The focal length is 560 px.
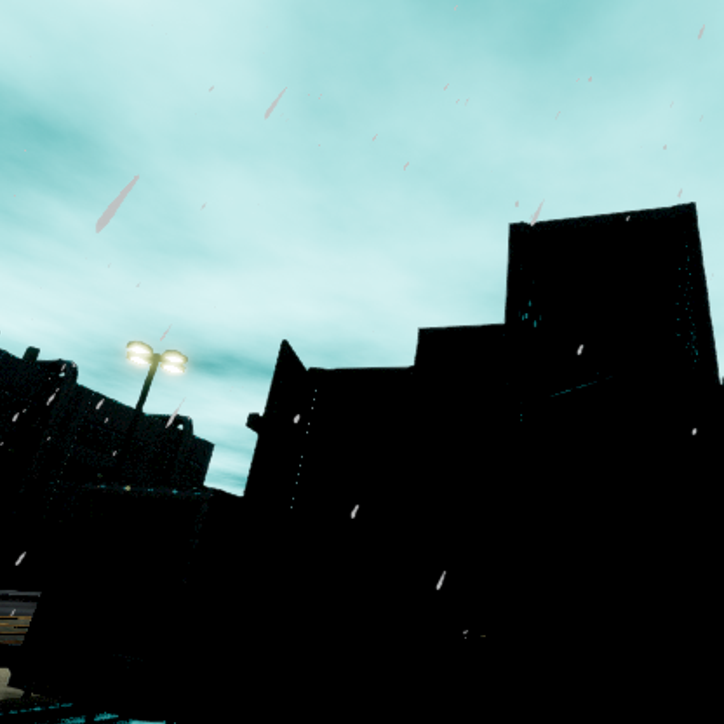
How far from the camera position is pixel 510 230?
8.03 m

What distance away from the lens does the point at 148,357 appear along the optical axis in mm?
22447

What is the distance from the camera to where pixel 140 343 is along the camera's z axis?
21209mm

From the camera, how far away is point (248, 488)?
5.62 metres

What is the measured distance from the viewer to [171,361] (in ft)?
72.7

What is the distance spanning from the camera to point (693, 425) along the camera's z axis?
5.14 meters

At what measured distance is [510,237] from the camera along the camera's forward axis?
800 centimetres

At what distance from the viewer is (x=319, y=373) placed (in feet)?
23.8
